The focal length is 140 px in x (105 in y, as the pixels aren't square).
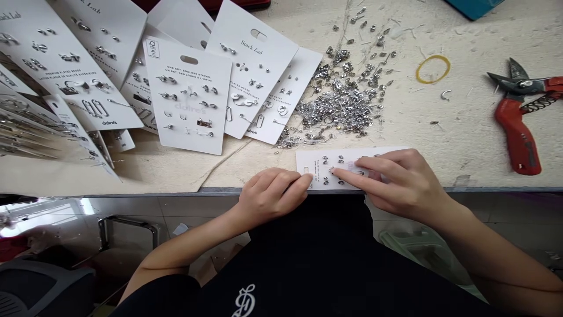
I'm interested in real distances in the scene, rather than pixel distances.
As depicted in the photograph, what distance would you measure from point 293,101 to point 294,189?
0.127 metres

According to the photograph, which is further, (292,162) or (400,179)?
(292,162)

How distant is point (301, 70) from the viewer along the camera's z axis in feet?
0.475

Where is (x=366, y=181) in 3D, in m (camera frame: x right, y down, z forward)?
(0.080, 0.030, 0.135)

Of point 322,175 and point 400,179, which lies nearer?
point 400,179

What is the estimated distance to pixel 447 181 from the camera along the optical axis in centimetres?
17.5

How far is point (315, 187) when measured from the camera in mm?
189

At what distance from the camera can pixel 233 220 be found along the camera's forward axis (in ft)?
0.624

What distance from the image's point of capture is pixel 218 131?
163mm

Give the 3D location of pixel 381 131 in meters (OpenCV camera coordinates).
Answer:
(0.116, -0.043, 0.166)

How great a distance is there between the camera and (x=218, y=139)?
169mm

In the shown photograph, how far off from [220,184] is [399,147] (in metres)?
0.244

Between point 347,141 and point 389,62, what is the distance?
0.378ft

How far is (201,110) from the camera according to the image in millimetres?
148

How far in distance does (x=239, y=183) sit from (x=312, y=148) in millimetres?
120

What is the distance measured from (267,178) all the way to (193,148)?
0.109 m

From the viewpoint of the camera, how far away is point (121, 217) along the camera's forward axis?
1247 mm

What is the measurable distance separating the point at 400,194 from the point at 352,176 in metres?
0.043

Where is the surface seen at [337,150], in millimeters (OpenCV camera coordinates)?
(66, -13, 175)

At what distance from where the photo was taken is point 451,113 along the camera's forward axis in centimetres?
15.5
